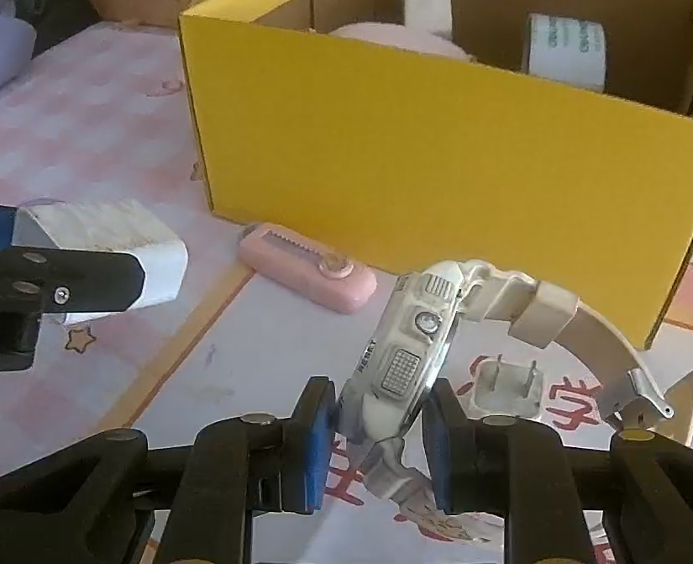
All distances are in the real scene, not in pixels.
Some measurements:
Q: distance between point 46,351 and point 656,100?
about 39.4 cm

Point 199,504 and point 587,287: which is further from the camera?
point 587,287

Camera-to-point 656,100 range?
about 37.0 cm

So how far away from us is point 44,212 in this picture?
about 18.8 cm

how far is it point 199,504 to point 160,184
about 32.0 cm

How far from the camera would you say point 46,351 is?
about 27.4 cm

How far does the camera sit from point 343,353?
about 27.1 cm

